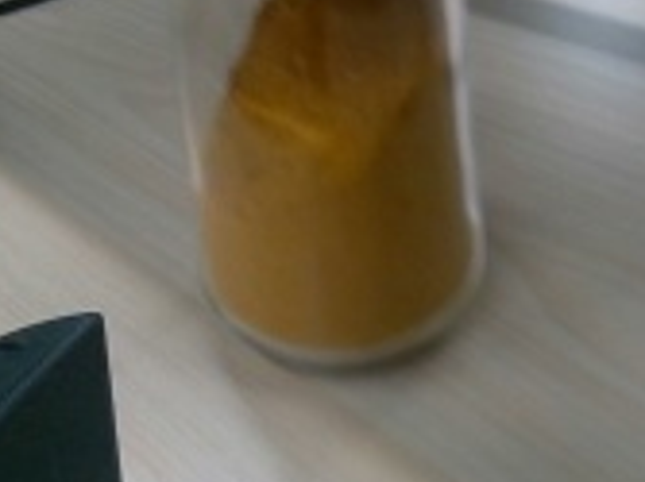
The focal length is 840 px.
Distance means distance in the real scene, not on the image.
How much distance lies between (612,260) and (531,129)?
0.08 meters

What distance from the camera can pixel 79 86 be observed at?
1.176 ft

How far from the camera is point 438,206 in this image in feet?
0.67

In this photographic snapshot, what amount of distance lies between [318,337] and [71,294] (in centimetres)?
8.4

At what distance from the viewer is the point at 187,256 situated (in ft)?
0.86

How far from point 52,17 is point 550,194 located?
0.27m

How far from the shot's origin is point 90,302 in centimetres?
25.0

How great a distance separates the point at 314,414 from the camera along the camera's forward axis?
8.15 inches

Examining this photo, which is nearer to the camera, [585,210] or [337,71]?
[337,71]

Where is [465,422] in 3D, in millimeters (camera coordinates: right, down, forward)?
(35, 44, 199)

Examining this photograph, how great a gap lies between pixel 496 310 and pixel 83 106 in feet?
0.64

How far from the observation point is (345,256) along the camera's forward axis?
202 mm

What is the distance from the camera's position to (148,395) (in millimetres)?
219

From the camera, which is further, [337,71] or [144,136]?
[144,136]

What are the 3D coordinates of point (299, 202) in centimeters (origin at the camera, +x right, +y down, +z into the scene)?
(-0.5, -0.9, 19.7)

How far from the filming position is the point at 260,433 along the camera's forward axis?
204 mm

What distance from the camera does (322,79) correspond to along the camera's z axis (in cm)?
18.2

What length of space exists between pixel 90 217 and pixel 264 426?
111 mm

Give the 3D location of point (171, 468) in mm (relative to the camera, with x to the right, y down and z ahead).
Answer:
(-35, 54, 199)

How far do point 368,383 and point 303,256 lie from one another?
0.124ft
